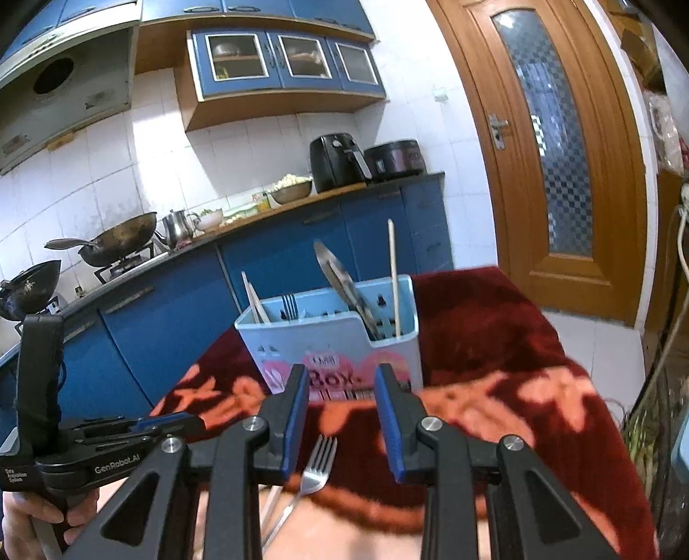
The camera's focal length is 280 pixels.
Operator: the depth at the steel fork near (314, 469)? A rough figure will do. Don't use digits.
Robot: Twenty centimetres
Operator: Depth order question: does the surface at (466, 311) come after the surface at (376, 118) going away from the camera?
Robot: No
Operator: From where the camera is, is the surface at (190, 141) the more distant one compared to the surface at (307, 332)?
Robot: Yes
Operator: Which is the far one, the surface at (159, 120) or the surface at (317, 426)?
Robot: The surface at (159, 120)
